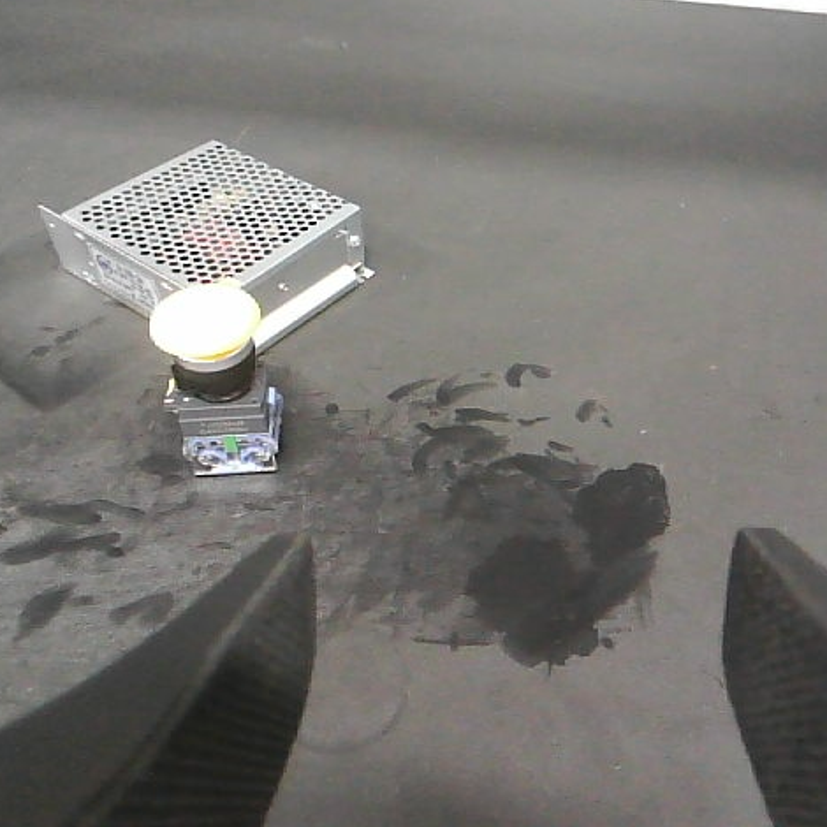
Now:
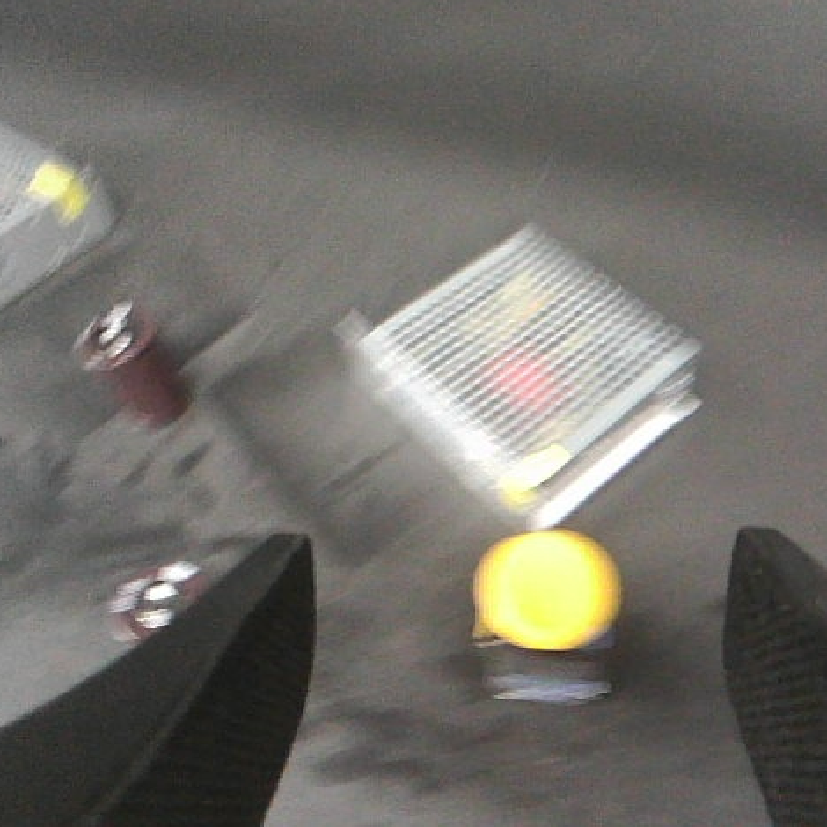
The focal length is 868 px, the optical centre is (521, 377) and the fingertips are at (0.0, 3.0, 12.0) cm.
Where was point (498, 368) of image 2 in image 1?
[185, 229]
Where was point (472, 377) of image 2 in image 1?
[160, 236]
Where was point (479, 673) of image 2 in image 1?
[175, 465]
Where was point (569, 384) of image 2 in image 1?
[250, 235]
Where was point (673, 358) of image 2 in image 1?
[341, 211]
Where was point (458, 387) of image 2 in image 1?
[147, 243]
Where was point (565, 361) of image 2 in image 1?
[247, 221]
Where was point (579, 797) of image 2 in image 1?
[264, 535]
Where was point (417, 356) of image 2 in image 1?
[109, 225]
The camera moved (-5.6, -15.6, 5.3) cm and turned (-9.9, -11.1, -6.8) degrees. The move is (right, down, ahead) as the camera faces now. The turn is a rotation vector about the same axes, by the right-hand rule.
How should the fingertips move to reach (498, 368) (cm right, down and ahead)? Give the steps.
Match in image 1: (185, 229)
Lens distortion: small
With the camera's turn undone = (185, 229) rotated by (9.9, 11.1, 6.8) degrees = (384, 51)
Disparity in y = 51 - 368 = -317 px
Pixels from centre = 51 - 377 = -326 px
Depth = (focal length * move down - pixels from centre * move ahead) / disparity = (868 * (-15.6) - (-326) * 5.3) / (-317) = (-13540.8 - (-1727.8)) / (-317) = -11813 / (-317) = 37.3 cm
Right of the camera = (x - centre x) * depth / focal length = (498 - 521) * 37.3 / 868 = -1.0 cm
Down from the camera = (y - centre y) * depth / focal length = (368 - 377) * 37.3 / 868 = -0.4 cm
From the fingertips = (right, down, depth) - fingertips = (-1.0, -0.4, 37.3) - (0.0, 3.0, 12.0) = (-1.0, -3.4, 25.3) cm
Is that point where the fingertips would close? no
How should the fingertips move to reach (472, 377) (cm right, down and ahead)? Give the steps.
Match in image 1: (160, 236)
Lens distortion: small
With the camera's turn undone = (160, 236) rotated by (9.9, 11.1, 6.8) degrees = (360, 57)
Disparity in y = 57 - 377 = -320 px
Pixels from centre = 57 - 377 = -320 px
Depth = (focal length * move down - pixels from centre * move ahead) / disparity = (868 * (-15.6) - (-320) * 5.3) / (-320) = (-13540.8 - (-1696)) / (-320) = -11844.8 / (-320) = 37.0 cm
Right of the camera = (x - centre x) * depth / focal length = (472 - 521) * 37.0 / 868 = -2.1 cm
Down from the camera = (y - centre y) * depth / focal length = (377 - 377) * 37.0 / 868 = 0.0 cm
From the fingertips = (right, down, depth) - fingertips = (-2.1, 0.0, 37.0) - (0.0, 3.0, 12.0) = (-2.1, -3.0, 25.0) cm
Is that point where the fingertips would close? no
